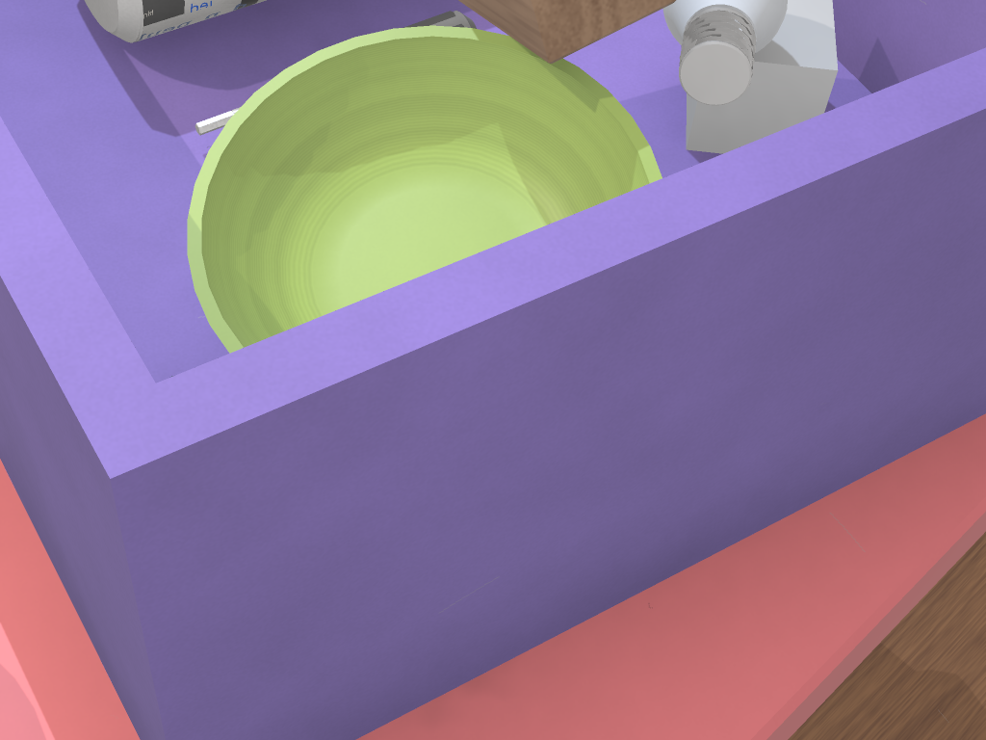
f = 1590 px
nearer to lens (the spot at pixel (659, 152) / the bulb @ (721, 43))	bulb @ (721, 43)
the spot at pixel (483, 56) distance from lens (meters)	0.356
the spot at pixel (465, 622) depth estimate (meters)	0.301
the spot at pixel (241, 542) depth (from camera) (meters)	0.235
